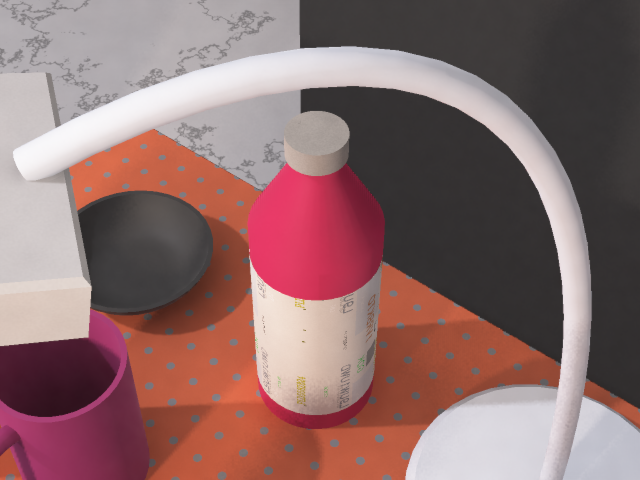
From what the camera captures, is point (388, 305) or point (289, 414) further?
point (388, 305)

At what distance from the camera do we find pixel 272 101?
1.74m

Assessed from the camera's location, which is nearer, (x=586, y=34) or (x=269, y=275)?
(x=269, y=275)

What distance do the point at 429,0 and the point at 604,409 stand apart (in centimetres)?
40.0

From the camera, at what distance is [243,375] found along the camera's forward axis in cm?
64.1

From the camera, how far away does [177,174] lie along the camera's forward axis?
0.75 meters

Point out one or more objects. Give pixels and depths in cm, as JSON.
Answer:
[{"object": "bowl", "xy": [143, 250], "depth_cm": 70.1}]

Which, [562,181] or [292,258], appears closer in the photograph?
[562,181]

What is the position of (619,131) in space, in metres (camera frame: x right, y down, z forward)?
(0.231, -0.084, 0.829)

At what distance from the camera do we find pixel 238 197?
739mm

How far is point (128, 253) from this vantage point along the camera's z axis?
2.293 ft

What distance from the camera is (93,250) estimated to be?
2.286ft

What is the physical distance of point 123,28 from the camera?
186.8 centimetres

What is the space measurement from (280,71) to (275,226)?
21.8 cm

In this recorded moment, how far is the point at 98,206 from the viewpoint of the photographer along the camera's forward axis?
70.0 centimetres

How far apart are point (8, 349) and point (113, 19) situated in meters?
1.43

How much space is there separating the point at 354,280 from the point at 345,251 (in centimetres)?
2.0

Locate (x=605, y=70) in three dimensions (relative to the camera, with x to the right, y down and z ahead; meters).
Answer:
(0.213, -0.127, 0.802)
